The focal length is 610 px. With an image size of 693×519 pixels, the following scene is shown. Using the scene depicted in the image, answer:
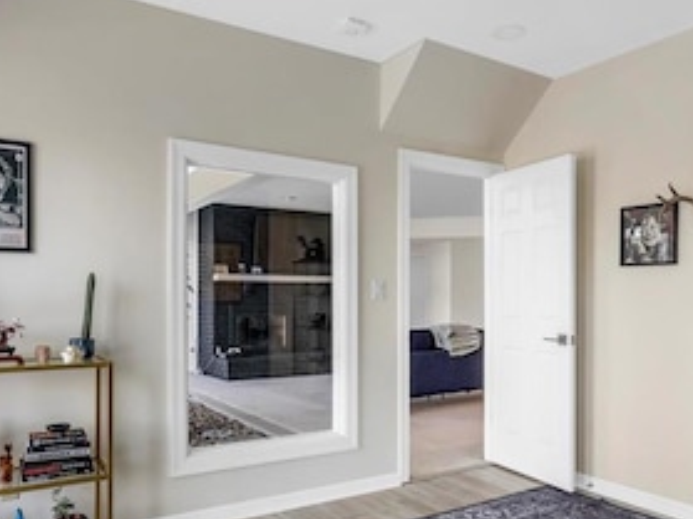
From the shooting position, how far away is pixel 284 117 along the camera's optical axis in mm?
3642

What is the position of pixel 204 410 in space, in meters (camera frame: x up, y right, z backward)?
(-1.04, -0.93, -4.12)

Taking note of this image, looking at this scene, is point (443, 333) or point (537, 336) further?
point (443, 333)

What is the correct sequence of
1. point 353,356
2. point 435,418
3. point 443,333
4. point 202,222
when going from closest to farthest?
point 353,356 → point 202,222 → point 435,418 → point 443,333

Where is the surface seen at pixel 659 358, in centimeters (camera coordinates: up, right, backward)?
(-59, 182, -339)

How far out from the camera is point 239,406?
4486mm

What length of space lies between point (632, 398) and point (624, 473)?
455mm

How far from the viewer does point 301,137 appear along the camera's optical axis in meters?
3.70

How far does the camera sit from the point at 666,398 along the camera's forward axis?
333cm

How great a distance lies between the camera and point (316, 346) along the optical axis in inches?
173

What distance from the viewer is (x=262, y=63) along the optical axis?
11.8ft

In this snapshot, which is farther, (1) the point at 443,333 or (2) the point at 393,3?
(1) the point at 443,333

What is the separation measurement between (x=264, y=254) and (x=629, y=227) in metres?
2.86

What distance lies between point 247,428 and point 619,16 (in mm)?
3269

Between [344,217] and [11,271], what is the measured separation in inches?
71.4

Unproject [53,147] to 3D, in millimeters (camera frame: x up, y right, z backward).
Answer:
(506, -1361, -3041)

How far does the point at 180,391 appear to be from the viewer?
10.5 ft

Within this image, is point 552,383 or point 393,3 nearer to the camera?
point 393,3

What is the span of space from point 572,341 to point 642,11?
186 centimetres

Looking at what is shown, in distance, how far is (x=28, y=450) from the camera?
8.89ft

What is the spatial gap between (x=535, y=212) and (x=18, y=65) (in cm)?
301

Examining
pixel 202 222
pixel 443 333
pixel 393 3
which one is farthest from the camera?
pixel 443 333

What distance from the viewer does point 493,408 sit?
431cm
